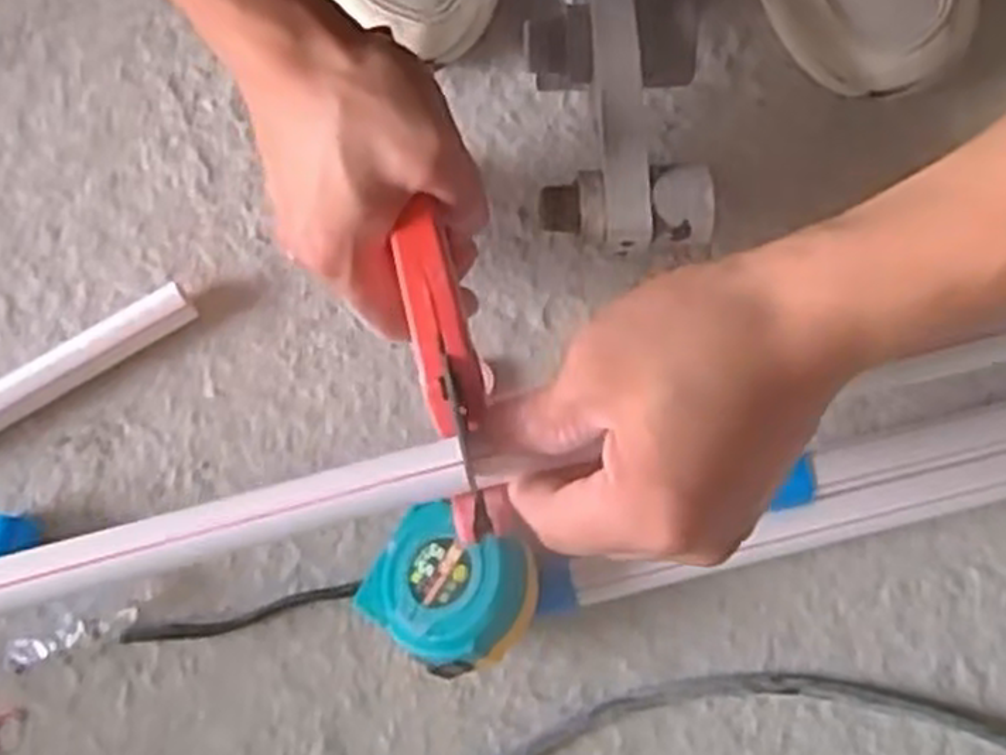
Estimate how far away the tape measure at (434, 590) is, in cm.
44.6
